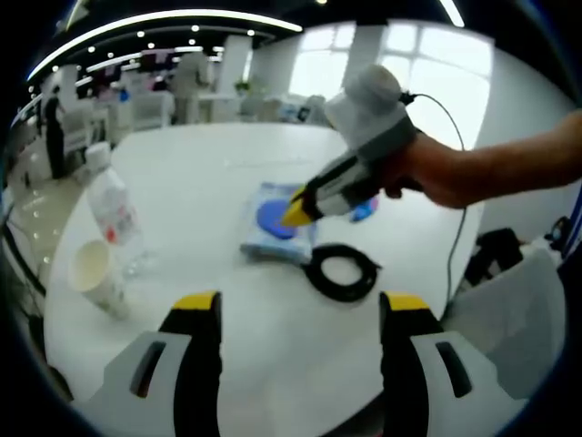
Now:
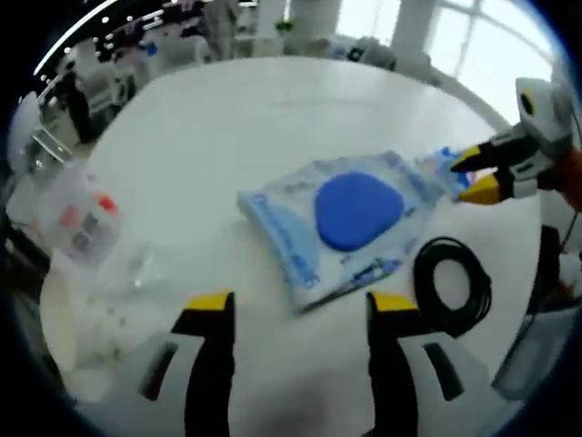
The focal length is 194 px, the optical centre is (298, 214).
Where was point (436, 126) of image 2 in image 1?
hidden
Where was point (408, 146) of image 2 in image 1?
hidden
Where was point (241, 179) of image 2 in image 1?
[200, 215]
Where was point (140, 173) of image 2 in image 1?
[134, 208]
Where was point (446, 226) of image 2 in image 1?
[338, 238]
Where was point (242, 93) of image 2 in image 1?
[201, 158]
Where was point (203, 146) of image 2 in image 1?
[176, 195]
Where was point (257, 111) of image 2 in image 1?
[211, 174]
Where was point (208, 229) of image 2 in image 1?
[181, 240]
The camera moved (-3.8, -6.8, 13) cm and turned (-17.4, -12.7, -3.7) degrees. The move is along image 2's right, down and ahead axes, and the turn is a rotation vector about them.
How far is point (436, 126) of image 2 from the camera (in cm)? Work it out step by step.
Same point in image 1: hidden, so can't triangulate
Estimated depth ≈ 40.0 cm
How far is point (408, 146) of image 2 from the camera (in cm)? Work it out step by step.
Same point in image 1: hidden, so can't triangulate
Estimated depth ≈ 28.7 cm
